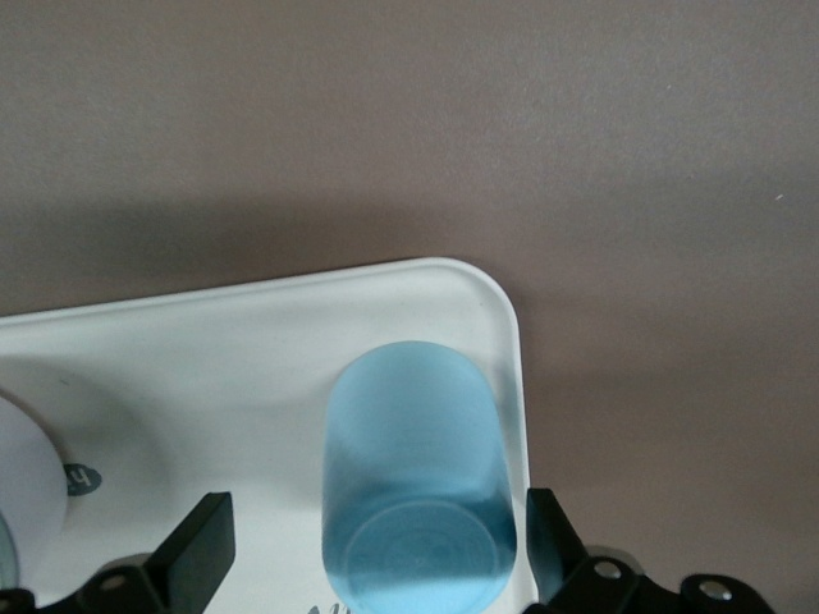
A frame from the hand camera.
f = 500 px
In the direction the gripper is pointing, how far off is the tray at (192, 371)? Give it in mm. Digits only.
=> 46
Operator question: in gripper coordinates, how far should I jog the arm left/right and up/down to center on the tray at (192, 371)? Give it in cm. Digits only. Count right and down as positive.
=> (-8, -3)
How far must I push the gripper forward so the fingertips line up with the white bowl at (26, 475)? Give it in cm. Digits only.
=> 2
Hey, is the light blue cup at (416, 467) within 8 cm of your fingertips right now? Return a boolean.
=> true
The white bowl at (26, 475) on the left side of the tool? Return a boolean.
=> true
